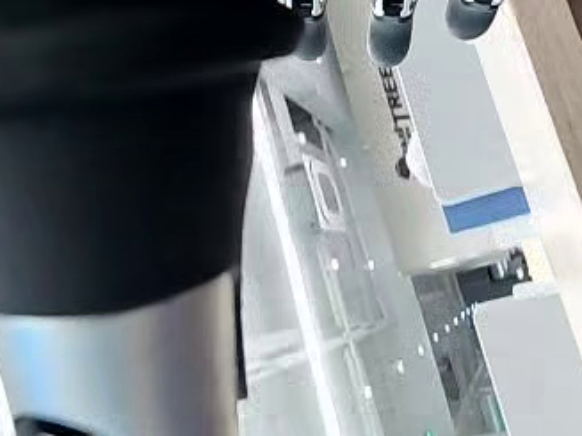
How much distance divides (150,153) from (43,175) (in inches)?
0.44

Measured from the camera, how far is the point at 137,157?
59mm

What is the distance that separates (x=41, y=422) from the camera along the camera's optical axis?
0.07 m

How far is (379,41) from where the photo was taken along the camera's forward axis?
7.23 inches

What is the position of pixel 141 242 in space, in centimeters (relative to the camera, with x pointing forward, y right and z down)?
(6.3, -1.7, 0.3)

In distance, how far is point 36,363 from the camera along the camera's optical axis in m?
0.07

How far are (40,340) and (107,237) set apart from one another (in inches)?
0.60

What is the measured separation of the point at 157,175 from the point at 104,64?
13 millimetres

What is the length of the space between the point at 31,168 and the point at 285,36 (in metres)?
0.04

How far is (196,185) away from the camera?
66 millimetres

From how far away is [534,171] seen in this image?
20.0cm

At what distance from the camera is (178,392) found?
0.07 m

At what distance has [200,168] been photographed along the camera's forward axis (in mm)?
66

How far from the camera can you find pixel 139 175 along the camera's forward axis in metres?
0.06

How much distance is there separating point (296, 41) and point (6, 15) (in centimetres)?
3.5

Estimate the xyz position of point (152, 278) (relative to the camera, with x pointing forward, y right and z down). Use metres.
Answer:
(0.064, -0.016, 0.007)

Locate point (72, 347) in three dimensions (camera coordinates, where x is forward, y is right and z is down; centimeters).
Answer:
(6.4, -2.6, 1.5)
